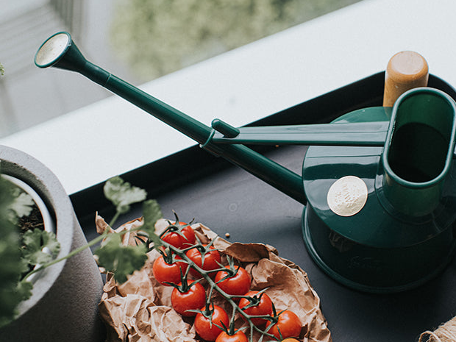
Operator: What depth does the camera see the long spout at? Roughly is fine.
Robot: Roughly 27 in from the viewpoint.
Operator: Any idea how wide the cherry tomato at pixel (210, 326) is? Roughly is fine.
Robot: 1 in wide.
Operator: Length of the long spout? Roughly is fine.
Robot: I make the long spout about 8 in.
Operator: Tell me the distance from the viewpoint to the cherry tomato at pixel (210, 326). Roughly is fine.
Robot: About 28 in from the camera.
